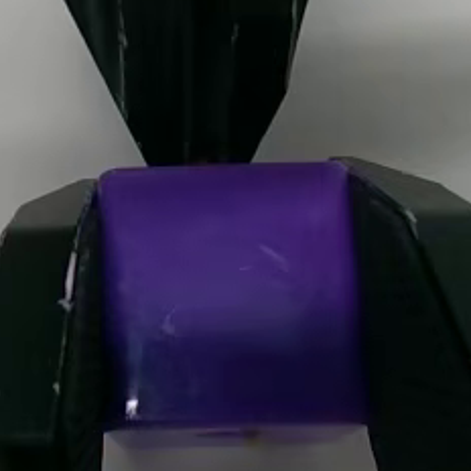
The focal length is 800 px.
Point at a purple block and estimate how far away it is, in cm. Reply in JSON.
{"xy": [232, 297], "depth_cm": 8.1}
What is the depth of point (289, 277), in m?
0.082
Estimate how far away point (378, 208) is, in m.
0.079
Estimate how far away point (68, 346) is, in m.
0.064
